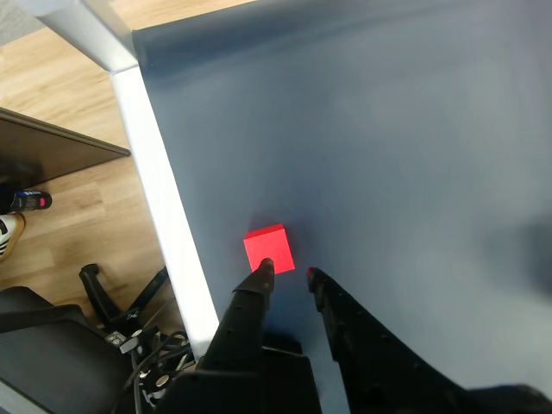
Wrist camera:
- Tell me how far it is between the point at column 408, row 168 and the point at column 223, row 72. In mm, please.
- About 205 millimeters.
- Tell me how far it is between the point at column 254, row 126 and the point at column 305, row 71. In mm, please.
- About 72 millimeters.
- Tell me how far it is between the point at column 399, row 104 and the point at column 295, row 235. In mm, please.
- About 165 millimeters.
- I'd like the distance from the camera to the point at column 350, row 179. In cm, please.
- About 21.4 centimeters.
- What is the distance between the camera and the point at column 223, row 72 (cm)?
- About 20.3 centimeters.
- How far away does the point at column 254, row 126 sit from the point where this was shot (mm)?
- About 208 millimeters.
